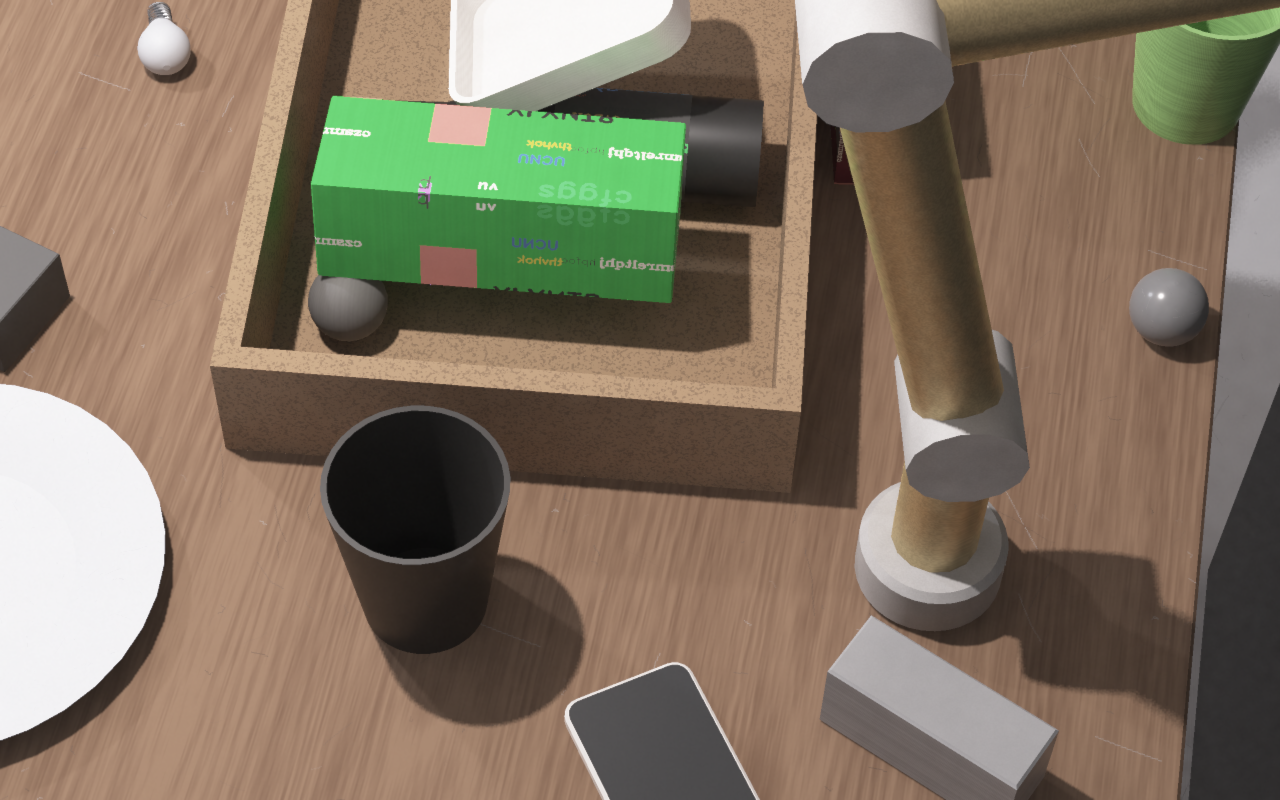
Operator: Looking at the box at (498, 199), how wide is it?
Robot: 0.3 ft
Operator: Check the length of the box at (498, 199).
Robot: 0.6 ft
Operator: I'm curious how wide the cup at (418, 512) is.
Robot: 0.3 ft
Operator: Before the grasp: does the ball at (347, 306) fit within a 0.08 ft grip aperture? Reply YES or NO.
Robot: NO
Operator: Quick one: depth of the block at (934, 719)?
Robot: 4.1 ft
